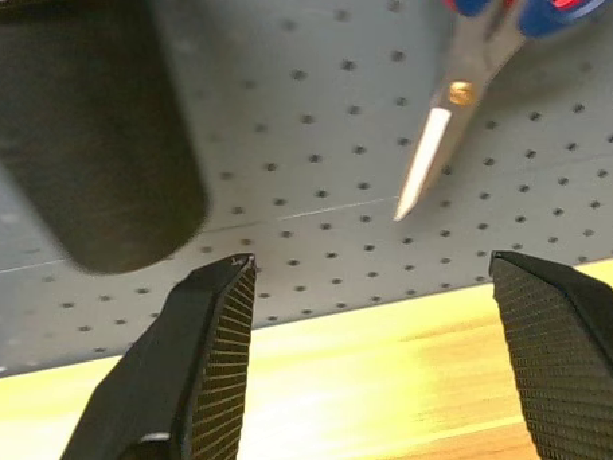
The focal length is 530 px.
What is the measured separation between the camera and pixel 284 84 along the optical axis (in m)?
0.26

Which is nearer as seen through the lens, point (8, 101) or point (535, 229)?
point (8, 101)

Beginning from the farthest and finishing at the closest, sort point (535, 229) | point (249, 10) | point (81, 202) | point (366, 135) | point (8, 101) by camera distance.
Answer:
point (535, 229) → point (366, 135) → point (249, 10) → point (81, 202) → point (8, 101)

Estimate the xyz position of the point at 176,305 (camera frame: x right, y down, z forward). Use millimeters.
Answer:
(-19, 11, 79)

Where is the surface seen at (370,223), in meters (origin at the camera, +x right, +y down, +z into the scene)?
(0.040, -0.004, 0.326)

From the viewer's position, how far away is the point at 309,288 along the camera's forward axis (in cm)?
35.7

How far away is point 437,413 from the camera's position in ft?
0.95

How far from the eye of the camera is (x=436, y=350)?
0.32 m

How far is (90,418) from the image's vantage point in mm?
64

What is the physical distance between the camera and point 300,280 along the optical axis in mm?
352

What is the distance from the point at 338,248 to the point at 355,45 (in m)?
0.13

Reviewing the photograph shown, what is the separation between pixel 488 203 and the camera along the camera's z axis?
322 mm

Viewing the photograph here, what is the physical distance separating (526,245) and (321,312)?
0.14m

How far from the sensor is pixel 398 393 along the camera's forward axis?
0.998ft

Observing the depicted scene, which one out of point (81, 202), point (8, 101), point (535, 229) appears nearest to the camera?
point (8, 101)

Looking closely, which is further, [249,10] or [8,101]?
[249,10]

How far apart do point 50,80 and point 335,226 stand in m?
0.20

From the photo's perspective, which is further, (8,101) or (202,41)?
(202,41)

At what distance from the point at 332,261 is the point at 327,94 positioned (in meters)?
0.12

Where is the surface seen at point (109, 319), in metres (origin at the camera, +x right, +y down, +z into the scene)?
(-0.134, 0.061, 0.367)

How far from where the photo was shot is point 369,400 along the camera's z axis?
1.001ft

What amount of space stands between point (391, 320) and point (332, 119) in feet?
0.46

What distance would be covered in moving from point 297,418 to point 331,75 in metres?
0.19
